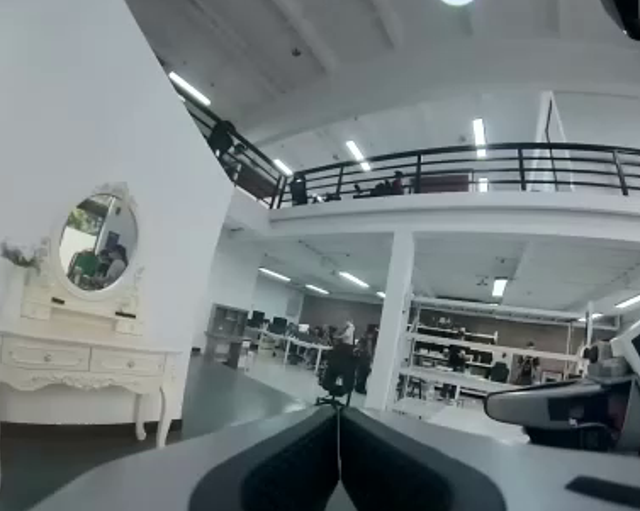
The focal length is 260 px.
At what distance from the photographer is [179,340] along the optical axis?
168.3cm

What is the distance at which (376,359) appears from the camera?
104.34 inches

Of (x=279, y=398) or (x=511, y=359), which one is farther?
(x=511, y=359)

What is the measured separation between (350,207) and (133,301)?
2.766m

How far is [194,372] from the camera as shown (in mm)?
3250

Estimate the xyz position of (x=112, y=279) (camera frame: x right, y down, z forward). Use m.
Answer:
(-1.265, 0.116, 1.331)

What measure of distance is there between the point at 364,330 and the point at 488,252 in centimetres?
356.9

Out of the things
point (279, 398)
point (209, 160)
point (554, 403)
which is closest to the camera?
point (554, 403)

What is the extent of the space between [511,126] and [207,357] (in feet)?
25.263

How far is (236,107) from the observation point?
6.092 metres

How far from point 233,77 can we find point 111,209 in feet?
18.093

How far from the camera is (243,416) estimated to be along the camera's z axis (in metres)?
2.183

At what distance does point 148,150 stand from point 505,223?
325.0 cm

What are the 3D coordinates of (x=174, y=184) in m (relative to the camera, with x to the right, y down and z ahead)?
(-1.034, -0.520, 1.685)

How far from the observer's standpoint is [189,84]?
212.26 inches

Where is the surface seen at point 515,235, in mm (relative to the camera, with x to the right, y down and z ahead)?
(2086, -265, 2320)

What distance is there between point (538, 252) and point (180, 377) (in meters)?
4.047

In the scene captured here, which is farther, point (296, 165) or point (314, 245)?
point (296, 165)

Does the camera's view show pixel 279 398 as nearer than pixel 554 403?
No

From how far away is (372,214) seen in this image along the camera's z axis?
3337mm

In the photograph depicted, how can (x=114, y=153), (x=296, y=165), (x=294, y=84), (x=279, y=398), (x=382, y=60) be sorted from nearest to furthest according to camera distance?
(x=114, y=153)
(x=279, y=398)
(x=382, y=60)
(x=294, y=84)
(x=296, y=165)

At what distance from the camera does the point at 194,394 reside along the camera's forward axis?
7.947 ft

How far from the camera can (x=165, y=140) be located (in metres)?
1.608
